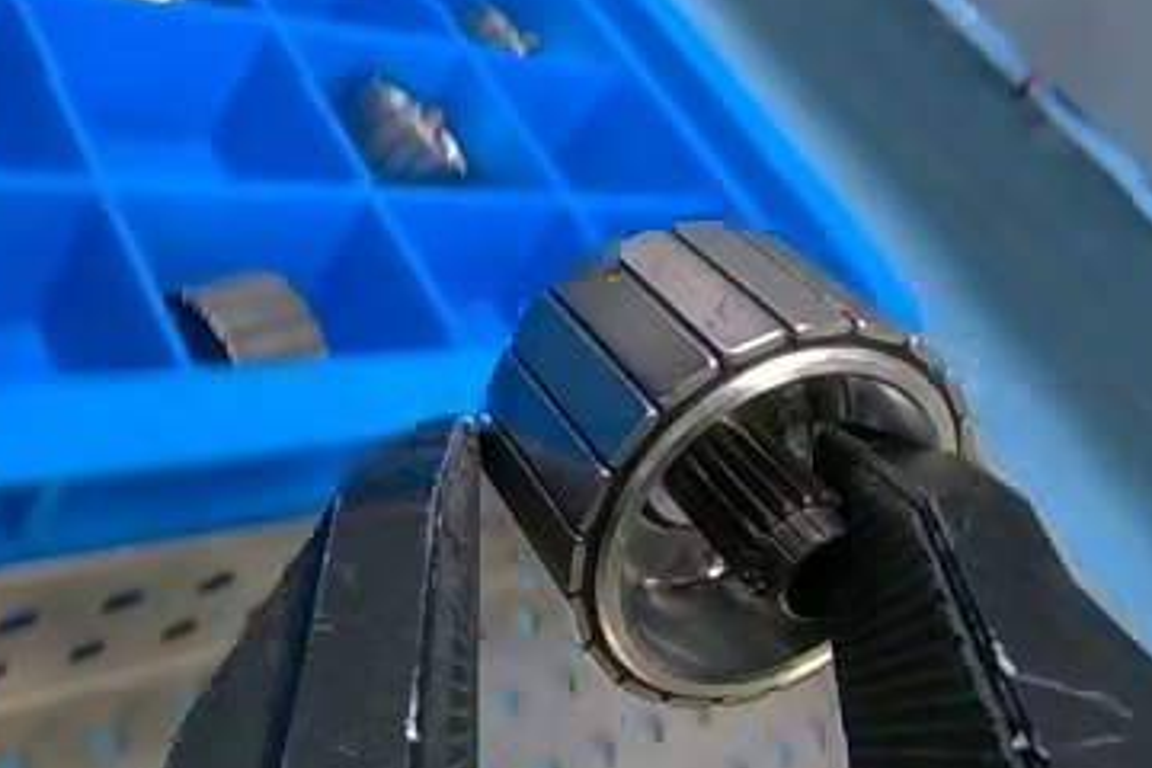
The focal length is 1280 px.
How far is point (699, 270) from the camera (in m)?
0.101
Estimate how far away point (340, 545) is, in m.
0.078
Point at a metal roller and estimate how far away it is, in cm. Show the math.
Pixel: (670, 382)
Edge pixels: (579, 631), (819, 272)
Size in pixels = sqrt((819 - 579)^2 + (631 - 272)^2) = 432 px
Physical size ≈ 3.3 cm
Distance from the camera = focal length * physical size / size in pixels = 1280 * 3.3 / 432 = 9.8 cm
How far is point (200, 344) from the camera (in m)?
0.204
